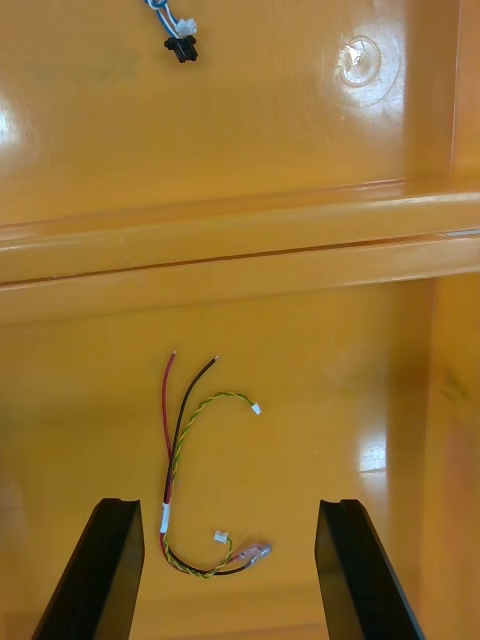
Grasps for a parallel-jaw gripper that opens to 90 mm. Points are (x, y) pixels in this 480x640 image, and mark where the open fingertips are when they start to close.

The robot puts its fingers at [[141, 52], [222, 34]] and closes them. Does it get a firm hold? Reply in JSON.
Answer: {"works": true}

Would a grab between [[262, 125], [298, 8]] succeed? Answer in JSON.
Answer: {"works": false, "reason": "misses"}

